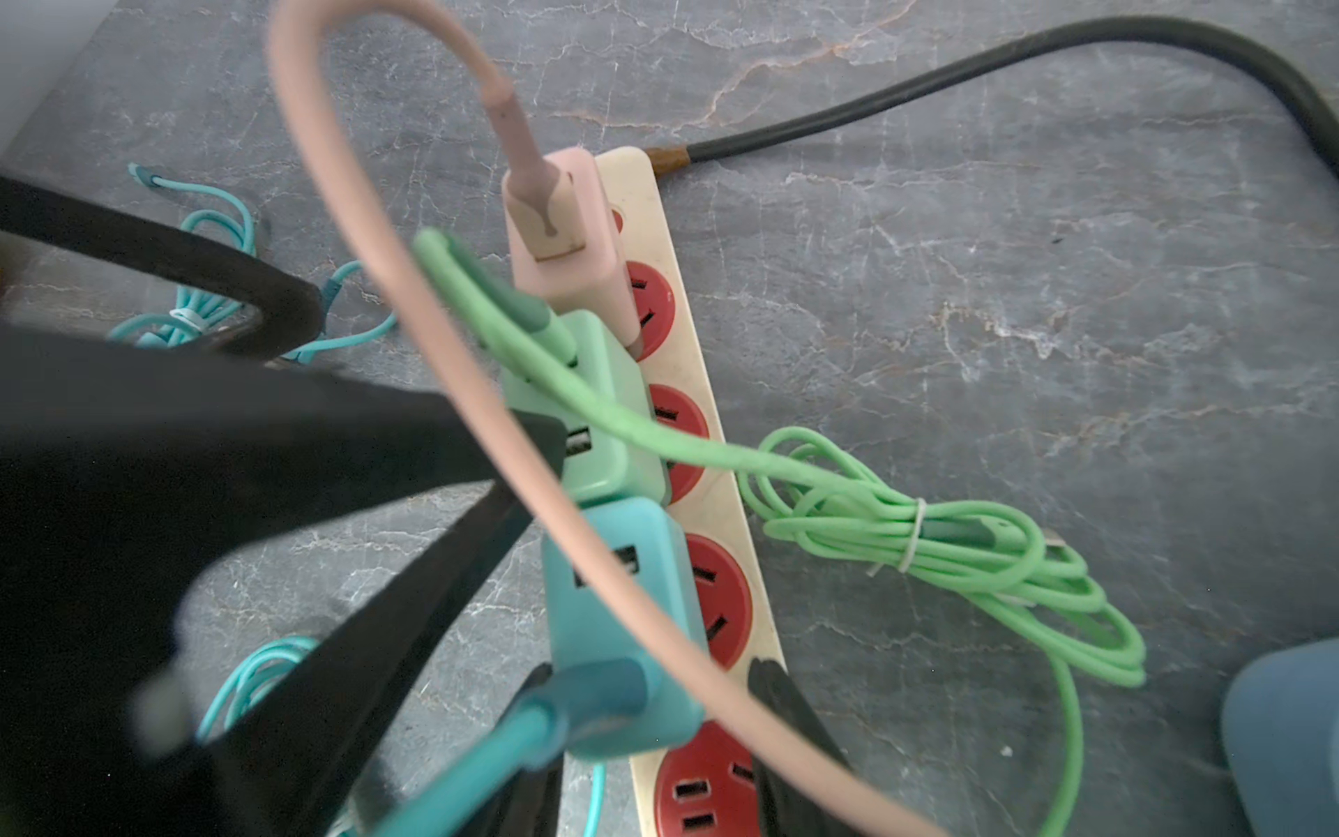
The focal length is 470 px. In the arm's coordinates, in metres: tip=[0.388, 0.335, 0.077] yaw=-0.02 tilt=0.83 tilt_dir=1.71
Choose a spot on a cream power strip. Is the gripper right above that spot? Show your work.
Cream power strip: at (708, 507)
Going straight down, the gripper lands at: (657, 683)
Error right in the picture ≈ 0.010 m
Error up in the picture ≈ 0.038 m
Picture right, in the arm's axes = (cos(yaw), sin(yaw)) = (cos(-0.02), sin(-0.02)) = (1.000, -0.020)
Picture up, in the arm's axes = (-sin(yaw), cos(yaw)) = (0.020, 1.000)
Move = error right × picture right + error up × picture up = 0.010 × (1.000, -0.020) + 0.038 × (0.020, 1.000) = (0.011, 0.038) m
New position = tip + move = (0.388, 0.335) + (0.011, 0.038) = (0.399, 0.373) m
Distance to move = √(0.011² + 0.038²) = 0.040 m
Lined up (within 0.02 m)? 0.040 ≥ 0.02, so no
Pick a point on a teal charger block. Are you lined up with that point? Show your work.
Teal charger block: at (588, 637)
Going straight down, the gripper lands at: (657, 683)
Error right in the picture ≈ -0.009 m
Error up in the picture ≈ 0.009 m
Picture right, in the arm's axes = (cos(yaw), sin(yaw)) = (cos(-0.02), sin(-0.02)) = (1.000, -0.020)
Picture up, in the arm's axes = (-sin(yaw), cos(yaw)) = (0.020, 1.000)
Move = error right × picture right + error up × picture up = -0.009 × (1.000, -0.020) + 0.009 × (0.020, 1.000) = (-0.009, 0.009) m
New position = tip + move = (0.388, 0.335) + (-0.009, 0.009) = (0.379, 0.344) m
Distance to move = √((-0.009)² + 0.009²) = 0.013 m
Lined up (within 0.02 m)? 0.013 < 0.02, so yes
